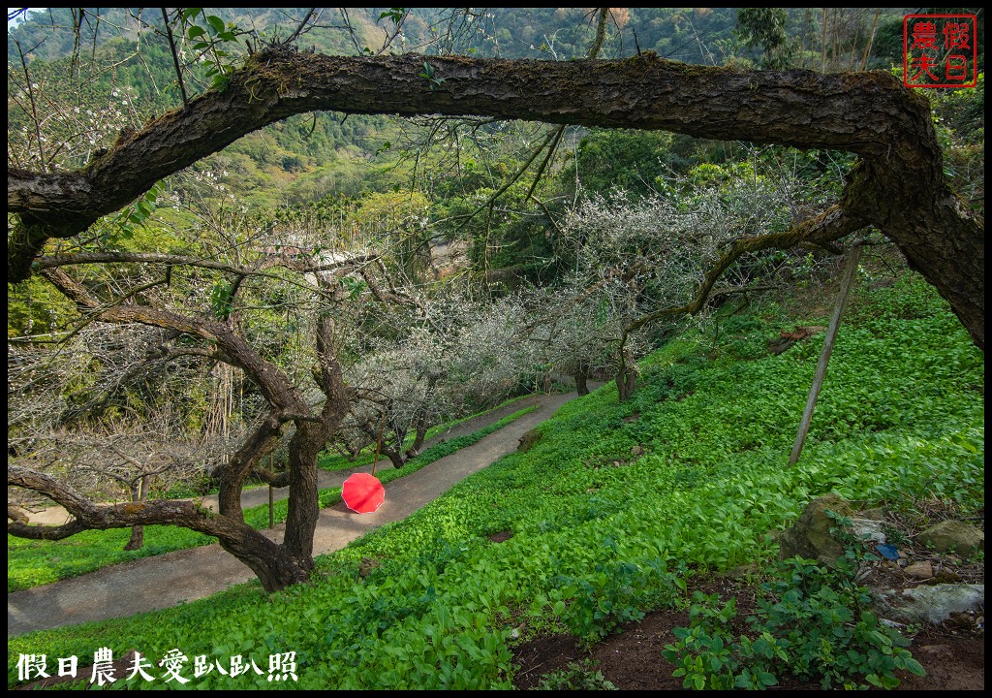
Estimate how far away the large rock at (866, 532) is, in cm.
296.7
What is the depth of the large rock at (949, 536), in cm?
282.6
